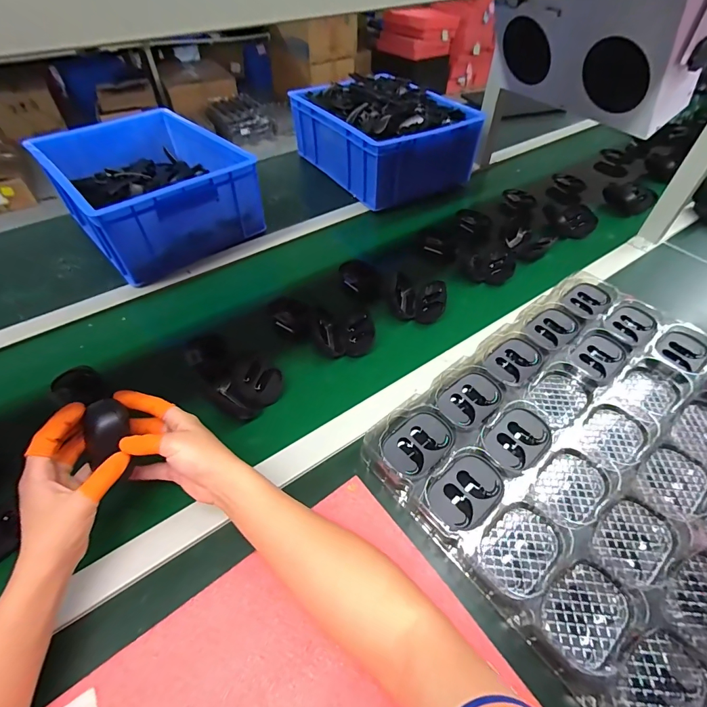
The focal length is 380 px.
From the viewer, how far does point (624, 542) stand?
390 mm

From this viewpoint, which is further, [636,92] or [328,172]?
[328,172]

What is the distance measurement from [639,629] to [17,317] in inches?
36.23

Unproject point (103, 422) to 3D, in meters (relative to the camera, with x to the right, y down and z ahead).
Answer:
(-0.253, 0.070, 0.380)

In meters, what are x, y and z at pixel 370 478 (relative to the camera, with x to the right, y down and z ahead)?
(0.020, 0.150, 0.453)

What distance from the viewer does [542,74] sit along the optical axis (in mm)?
682

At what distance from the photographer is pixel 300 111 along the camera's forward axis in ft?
2.966

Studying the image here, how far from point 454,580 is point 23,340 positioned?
69.7 cm

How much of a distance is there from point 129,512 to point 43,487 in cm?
10.1

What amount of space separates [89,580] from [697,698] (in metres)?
0.559

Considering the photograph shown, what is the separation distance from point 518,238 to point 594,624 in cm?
64.4

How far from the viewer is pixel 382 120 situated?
2.609ft

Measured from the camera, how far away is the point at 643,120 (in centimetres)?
58.6

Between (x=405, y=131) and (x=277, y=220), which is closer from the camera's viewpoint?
(x=405, y=131)

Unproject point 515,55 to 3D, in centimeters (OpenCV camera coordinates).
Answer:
(29.7, -54.6, 70.2)

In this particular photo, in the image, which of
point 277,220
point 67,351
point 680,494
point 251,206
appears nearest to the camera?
point 680,494

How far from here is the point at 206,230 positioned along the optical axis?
2.296ft

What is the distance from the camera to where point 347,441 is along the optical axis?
48.1cm

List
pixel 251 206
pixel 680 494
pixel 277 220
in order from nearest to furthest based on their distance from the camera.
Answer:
1. pixel 680 494
2. pixel 251 206
3. pixel 277 220

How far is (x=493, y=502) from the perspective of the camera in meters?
0.410

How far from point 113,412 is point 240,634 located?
0.248 m

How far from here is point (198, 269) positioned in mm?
713

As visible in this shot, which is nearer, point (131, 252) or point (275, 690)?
point (275, 690)
